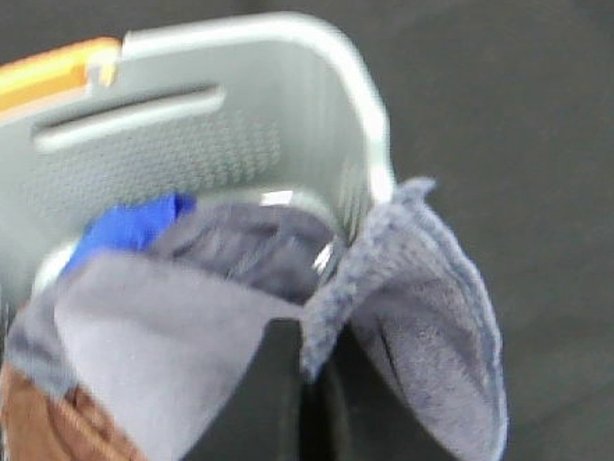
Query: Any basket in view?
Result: yes
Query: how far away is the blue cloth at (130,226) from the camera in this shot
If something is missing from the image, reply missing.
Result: 45.8 cm
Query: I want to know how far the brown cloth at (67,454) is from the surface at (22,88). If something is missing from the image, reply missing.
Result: 20.9 cm
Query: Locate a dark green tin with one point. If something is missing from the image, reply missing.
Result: missing
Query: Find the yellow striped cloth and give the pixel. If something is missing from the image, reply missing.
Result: missing
